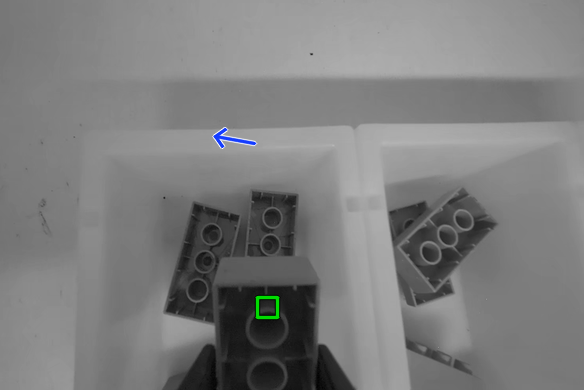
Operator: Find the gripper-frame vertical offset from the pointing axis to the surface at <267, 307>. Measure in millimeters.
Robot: From the hand camera's perspective, the surface at <267, 307> is offset from the gripper centerline by 29 millimetres up.
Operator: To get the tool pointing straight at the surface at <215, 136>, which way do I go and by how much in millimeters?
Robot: Lining the jaws up with the surface at <215, 136> requires a translation of 21 millimetres left and 62 millimetres up.
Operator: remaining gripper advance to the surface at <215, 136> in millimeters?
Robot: Counting only the direction the gripper points, the surface at <215, 136> is ahead of the jaw tips by 60 millimetres.
